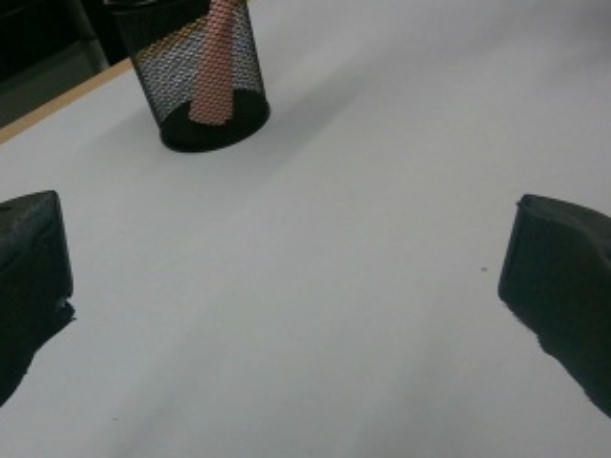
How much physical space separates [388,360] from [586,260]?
11.2 cm

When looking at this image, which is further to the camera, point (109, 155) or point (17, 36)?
point (17, 36)

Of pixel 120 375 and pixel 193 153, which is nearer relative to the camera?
pixel 120 375

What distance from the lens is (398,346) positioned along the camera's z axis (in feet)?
0.570

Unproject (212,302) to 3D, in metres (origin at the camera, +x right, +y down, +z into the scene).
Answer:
(-0.042, 0.033, 0.203)

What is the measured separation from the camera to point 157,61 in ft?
0.867

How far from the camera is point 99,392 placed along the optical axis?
17.4 cm

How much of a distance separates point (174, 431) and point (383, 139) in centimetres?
20.2

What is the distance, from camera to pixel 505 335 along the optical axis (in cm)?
17.1

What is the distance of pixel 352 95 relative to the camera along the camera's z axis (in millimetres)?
333

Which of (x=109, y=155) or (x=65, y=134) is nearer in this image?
(x=109, y=155)

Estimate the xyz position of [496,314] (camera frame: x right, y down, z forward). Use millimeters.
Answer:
(71, 32, 179)

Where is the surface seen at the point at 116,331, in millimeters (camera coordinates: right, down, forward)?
(-86, 46, 197)

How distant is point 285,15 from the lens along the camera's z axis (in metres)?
0.507

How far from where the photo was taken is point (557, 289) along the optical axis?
0.073 m

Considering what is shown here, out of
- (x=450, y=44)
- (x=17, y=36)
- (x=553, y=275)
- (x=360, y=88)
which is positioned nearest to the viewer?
(x=553, y=275)

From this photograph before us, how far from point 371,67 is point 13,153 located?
0.999 feet

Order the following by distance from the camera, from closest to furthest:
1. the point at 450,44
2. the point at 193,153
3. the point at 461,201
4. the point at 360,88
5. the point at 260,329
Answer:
the point at 260,329, the point at 461,201, the point at 193,153, the point at 360,88, the point at 450,44

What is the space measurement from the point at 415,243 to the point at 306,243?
0.165ft

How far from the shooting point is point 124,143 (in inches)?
13.24

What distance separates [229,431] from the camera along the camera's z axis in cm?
15.6

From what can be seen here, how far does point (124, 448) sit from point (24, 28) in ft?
6.153

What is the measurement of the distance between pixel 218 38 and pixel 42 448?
229 millimetres
